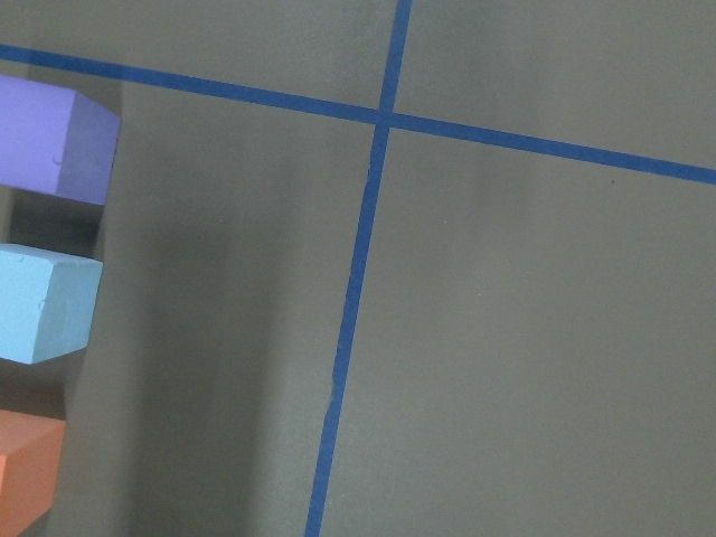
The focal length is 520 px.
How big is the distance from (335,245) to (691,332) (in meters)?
0.258

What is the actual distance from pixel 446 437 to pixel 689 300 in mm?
196

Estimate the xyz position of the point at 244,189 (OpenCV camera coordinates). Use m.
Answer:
(-0.077, -0.052, 0.351)

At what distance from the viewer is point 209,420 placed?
353 millimetres

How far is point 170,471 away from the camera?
0.352m

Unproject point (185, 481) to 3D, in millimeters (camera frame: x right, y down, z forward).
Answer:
(-118, 147, 353)

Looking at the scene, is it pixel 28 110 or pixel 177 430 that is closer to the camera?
pixel 28 110

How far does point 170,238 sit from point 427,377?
0.656 feet

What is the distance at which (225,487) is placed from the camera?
35.4cm

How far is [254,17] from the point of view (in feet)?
1.147

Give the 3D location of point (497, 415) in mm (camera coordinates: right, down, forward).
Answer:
(97, 104, 359)

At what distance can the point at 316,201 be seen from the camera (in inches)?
13.88

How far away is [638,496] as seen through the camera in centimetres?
36.3

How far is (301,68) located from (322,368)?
20.5 centimetres

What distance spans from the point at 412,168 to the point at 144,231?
0.613 feet

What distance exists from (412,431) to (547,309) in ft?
0.415

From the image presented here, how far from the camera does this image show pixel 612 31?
0.357 meters

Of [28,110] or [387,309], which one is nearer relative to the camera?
[28,110]

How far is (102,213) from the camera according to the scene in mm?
349

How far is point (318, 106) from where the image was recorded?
1.153ft

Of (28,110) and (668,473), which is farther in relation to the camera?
(668,473)
